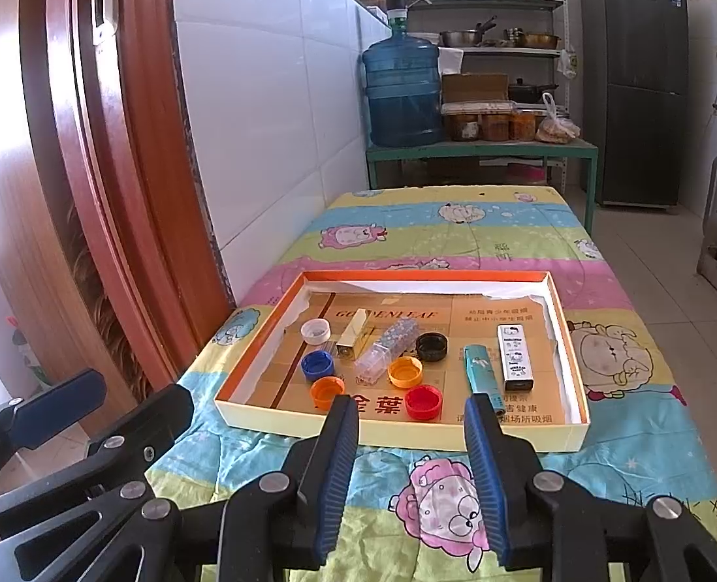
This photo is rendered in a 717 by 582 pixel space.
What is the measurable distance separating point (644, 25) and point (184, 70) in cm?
232.9

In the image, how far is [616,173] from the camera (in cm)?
191.0

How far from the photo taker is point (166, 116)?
37.9cm

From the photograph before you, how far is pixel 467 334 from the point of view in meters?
0.393

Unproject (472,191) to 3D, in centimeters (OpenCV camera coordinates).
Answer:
(24.1, -21.7, 82.2)

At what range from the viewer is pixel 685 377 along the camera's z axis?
86.8 centimetres

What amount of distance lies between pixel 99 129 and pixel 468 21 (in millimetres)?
2487

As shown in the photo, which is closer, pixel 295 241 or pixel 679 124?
pixel 295 241

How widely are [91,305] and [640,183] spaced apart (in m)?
2.573

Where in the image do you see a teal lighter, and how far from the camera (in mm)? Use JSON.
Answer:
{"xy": [479, 368], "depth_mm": 331}

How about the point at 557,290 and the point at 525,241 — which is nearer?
the point at 557,290

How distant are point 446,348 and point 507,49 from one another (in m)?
2.223

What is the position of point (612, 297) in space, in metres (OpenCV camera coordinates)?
(0.306, 0.006, 0.416)

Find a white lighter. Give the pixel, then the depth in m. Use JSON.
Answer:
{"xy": [515, 357], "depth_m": 0.337}

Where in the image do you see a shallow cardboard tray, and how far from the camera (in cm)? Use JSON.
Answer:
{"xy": [253, 368], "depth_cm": 38.2}

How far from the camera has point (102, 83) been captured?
0.316 meters

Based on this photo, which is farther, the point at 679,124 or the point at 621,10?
the point at 679,124

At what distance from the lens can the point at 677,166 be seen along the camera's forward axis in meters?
1.767

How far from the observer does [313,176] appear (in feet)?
2.731

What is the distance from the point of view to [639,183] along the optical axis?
6.211ft
